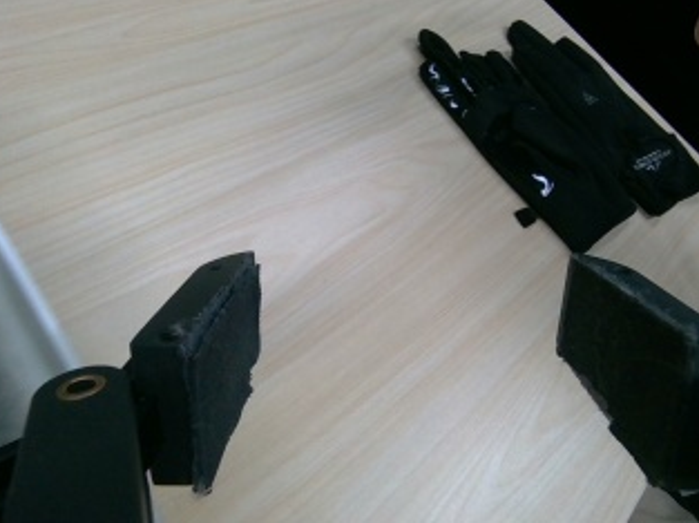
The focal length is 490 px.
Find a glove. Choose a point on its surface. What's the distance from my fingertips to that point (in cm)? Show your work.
Where the fingertips would meet: pixel (410, 287), depth ~ 11.4 cm
Glove: pixel (541, 157), depth ~ 36.8 cm
Ahead = object depth - fingertip depth = 36.8 - 11.4 = 25.4 cm
Right of the fingertips ~ 12.2 cm
Down from the fingertips ~ -8.2 cm
Distance = sqrt(ahead**2 + right**2 + down**2) = sqrt(25.4**2 + 12.2**2 + (-8.2)**2) = 29.3 cm
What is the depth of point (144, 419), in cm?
6.8
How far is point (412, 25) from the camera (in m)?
0.411
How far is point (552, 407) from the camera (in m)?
0.289
